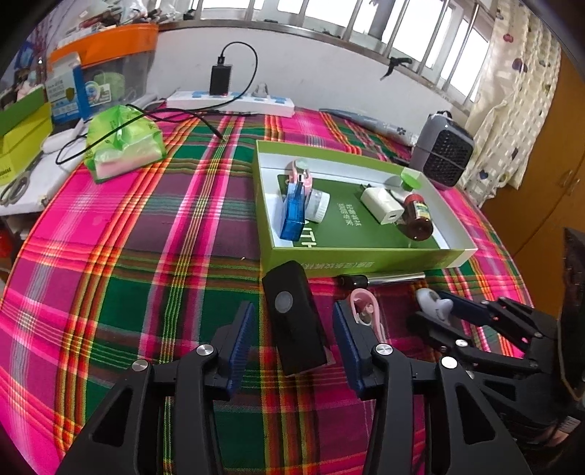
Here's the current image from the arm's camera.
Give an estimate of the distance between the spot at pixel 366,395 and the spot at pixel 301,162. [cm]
about 21.5 centimeters
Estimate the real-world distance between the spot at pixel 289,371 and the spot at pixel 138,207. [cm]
about 18.3 centimeters
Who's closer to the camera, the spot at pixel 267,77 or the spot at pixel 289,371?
the spot at pixel 289,371
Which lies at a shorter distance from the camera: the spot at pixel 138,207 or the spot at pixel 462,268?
the spot at pixel 138,207
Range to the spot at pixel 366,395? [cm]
about 6.5 centimeters
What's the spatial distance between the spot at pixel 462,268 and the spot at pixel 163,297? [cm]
about 31.1 centimeters
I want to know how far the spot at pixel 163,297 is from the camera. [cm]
about 12.8 centimeters
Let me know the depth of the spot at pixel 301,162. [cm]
about 22.4 centimeters
